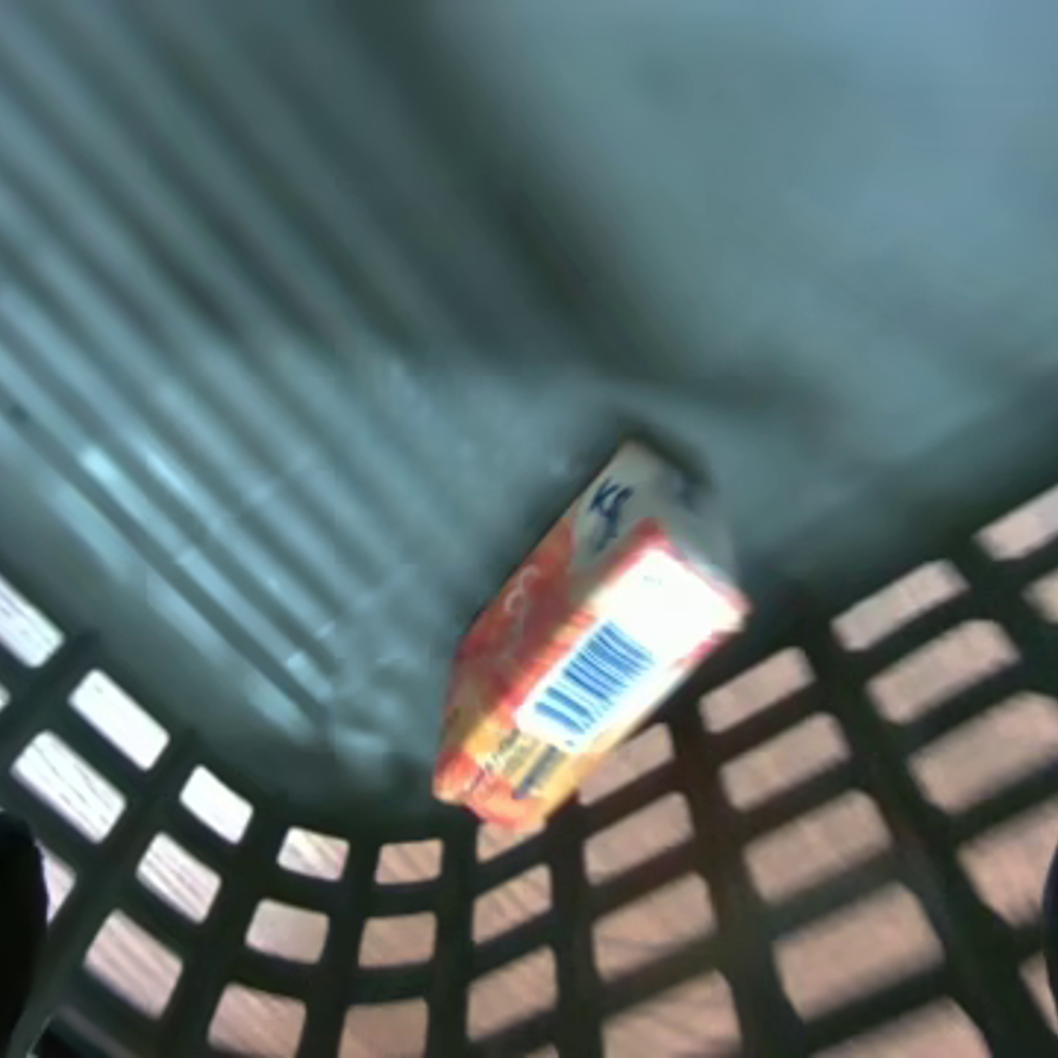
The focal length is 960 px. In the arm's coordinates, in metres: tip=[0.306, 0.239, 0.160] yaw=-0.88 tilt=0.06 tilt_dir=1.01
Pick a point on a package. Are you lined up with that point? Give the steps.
Package: pixel (618, 606)
Spot straight below the gripper: (538, 441)
Offset right in the image: about 0.016 m
Offset up in the image: about -0.016 m
Image right, in the arm's axes = (cos(yaw), sin(yaw)) = (cos(-0.88), sin(-0.88)) = (0.637, -0.771)
Image up, in the arm's axes = (-sin(yaw), cos(yaw)) = (0.771, 0.637)
Move = offset right * image right + offset up * image up = 0.016 * (0.637, -0.771) + (-0.016) * (0.771, 0.637) = (-0.002, -0.023) m
New position = tip + move = (0.306, 0.239) + (-0.002, -0.023) = (0.304, 0.216) m
Length of the move = sqrt((-0.002)^2 + (-0.023)^2) = 0.023 m
Lined up (within 0.02 m)? 0.023 >= 0.02, so no
